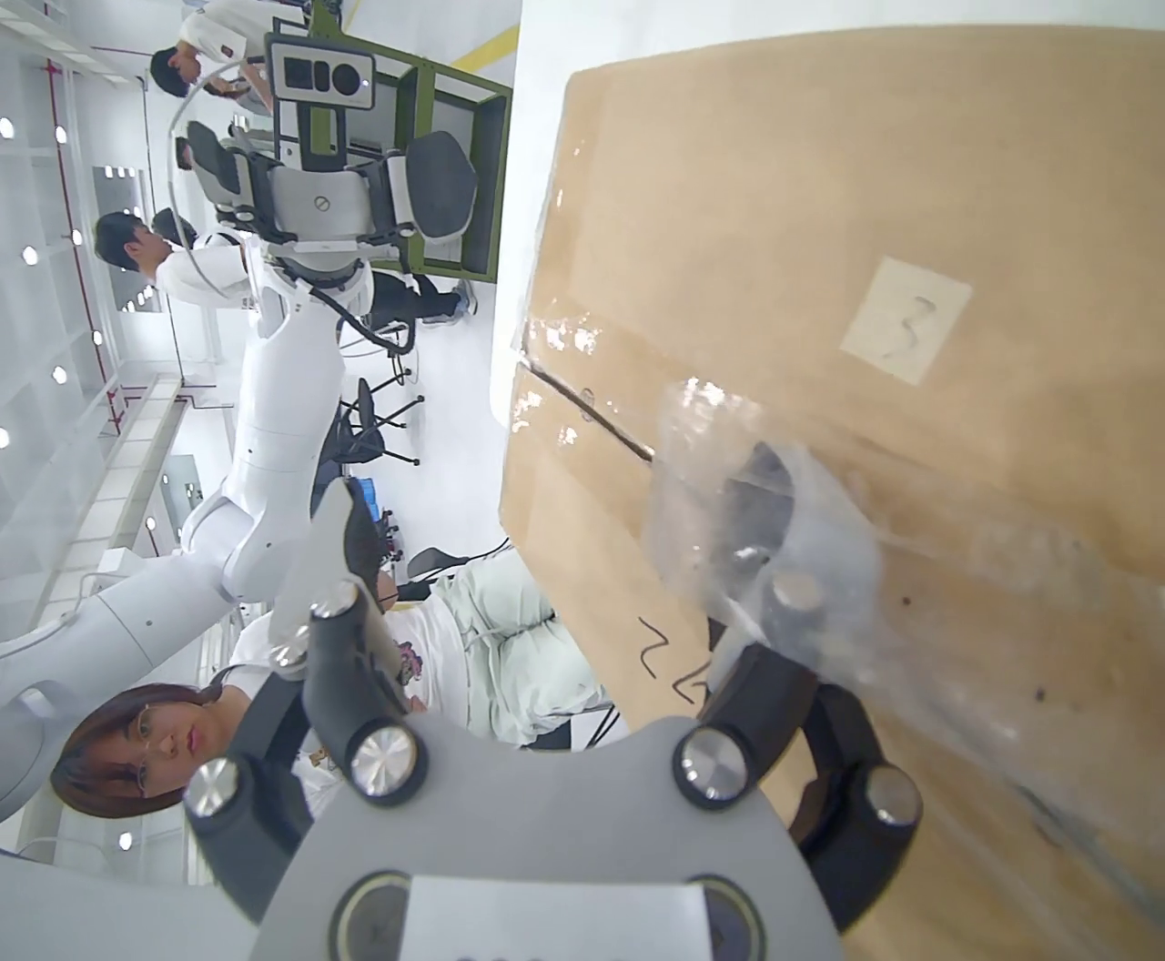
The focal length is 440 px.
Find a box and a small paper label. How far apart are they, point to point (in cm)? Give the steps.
Box: pixel (912, 238), depth: about 7.8 cm
Small paper label: pixel (912, 308), depth: about 8.0 cm
Gap across the image: about 1.3 cm
Depth gap = 8.0 - 7.8 = 0.2 cm
Distance = sqrt(gap across the image^2 + depth gap^2) = sqrt(1.3^2 + 0.2^2) = 1.3 cm
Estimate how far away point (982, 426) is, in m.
0.073
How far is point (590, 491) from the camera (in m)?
0.193
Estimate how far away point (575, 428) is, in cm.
19.3
